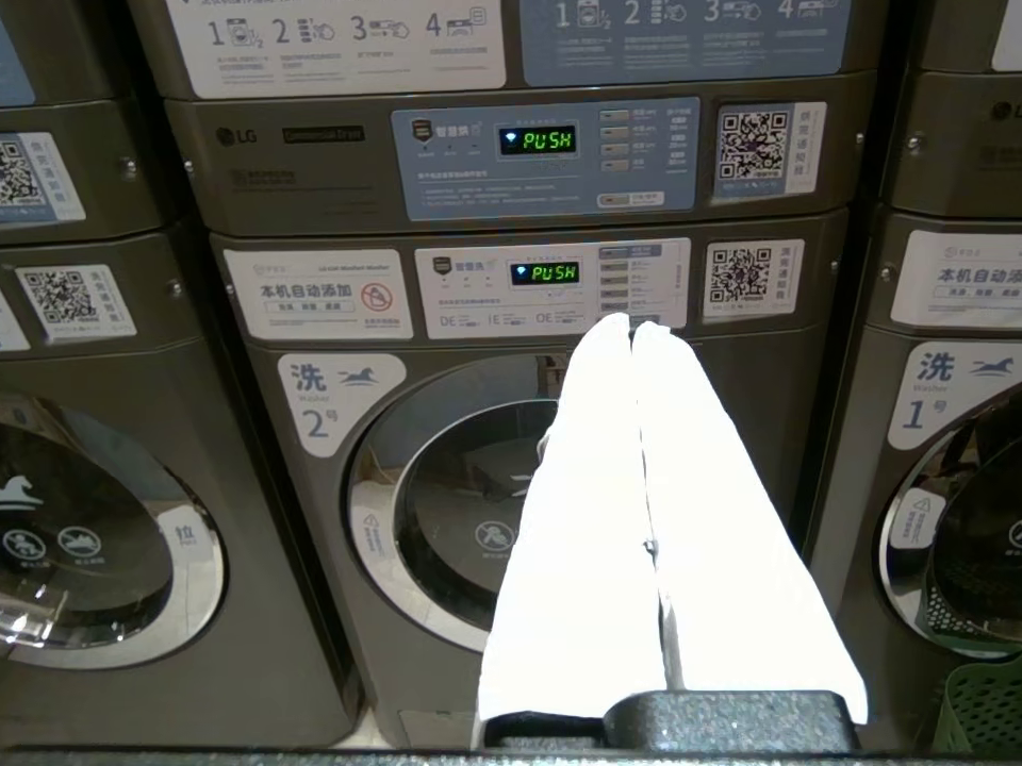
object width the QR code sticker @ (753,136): 6 cm
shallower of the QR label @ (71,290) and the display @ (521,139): the display
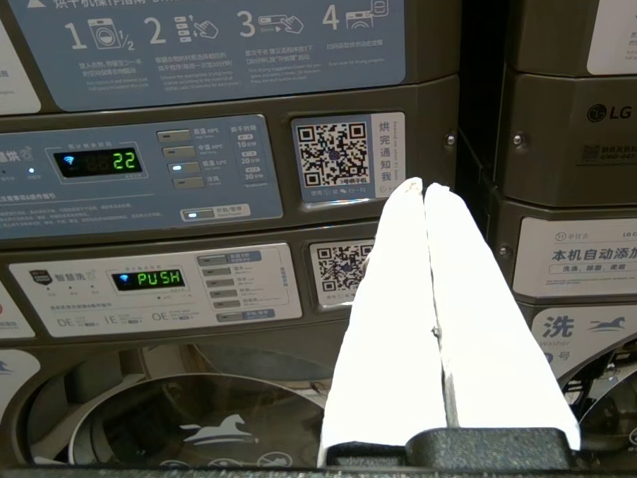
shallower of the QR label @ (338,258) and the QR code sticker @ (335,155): the QR code sticker
